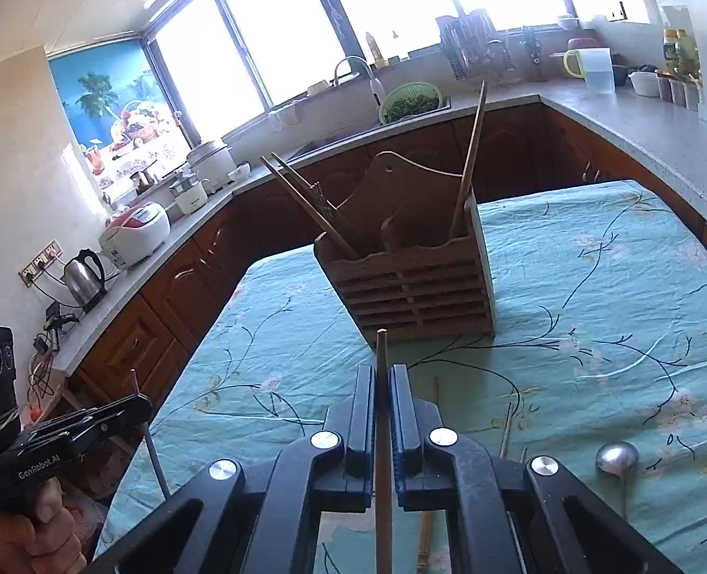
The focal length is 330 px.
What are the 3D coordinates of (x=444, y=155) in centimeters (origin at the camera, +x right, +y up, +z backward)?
(34.0, 50.3, -116.6)

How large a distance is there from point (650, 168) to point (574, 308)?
0.337 m

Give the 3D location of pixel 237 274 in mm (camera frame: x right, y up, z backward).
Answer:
(-535, 59, -1468)

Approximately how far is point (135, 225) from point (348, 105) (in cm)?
120.5

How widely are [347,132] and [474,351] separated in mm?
1487

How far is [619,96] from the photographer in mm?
631

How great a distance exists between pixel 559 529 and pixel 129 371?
1210 mm

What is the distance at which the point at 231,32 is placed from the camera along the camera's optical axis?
1551mm

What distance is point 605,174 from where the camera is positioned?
0.577 meters

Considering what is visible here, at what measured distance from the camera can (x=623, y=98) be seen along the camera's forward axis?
0.607 metres

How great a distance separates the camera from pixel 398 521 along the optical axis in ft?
0.666

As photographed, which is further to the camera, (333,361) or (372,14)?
(372,14)

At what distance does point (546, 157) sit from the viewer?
3.426 feet

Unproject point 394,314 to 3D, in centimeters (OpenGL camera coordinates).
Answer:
(4.0, -2.8, -32.6)

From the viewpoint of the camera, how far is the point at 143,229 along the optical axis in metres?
1.104

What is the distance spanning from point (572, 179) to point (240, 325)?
1042mm

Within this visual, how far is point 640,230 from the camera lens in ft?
1.001

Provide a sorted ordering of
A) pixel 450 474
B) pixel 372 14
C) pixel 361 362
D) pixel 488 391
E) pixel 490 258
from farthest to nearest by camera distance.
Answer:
pixel 372 14, pixel 490 258, pixel 361 362, pixel 488 391, pixel 450 474

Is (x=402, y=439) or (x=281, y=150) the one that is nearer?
(x=402, y=439)

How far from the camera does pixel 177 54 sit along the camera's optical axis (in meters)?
1.683

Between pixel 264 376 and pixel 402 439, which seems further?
pixel 264 376

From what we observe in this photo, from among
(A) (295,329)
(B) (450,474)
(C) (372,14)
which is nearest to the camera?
(B) (450,474)

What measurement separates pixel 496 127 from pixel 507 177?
20.9 cm
